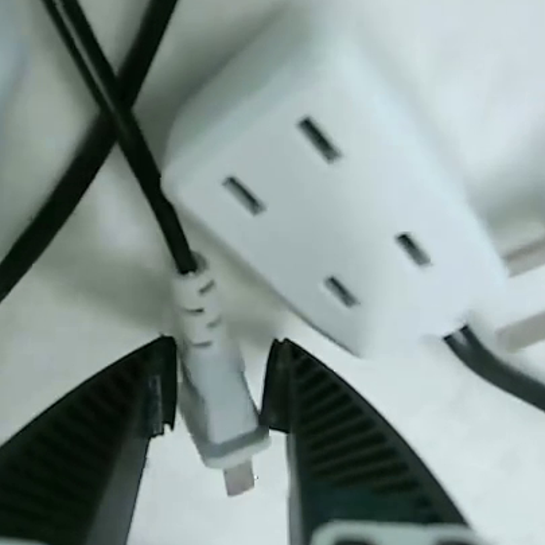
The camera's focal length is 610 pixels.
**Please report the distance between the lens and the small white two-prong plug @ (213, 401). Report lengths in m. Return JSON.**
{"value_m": 0.122}

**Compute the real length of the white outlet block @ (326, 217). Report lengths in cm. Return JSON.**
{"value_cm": 5.5}

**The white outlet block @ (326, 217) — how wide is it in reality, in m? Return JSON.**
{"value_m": 0.032}

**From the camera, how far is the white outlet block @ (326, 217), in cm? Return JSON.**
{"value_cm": 8.6}

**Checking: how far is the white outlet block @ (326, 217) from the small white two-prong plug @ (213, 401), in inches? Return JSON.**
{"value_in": 2.0}

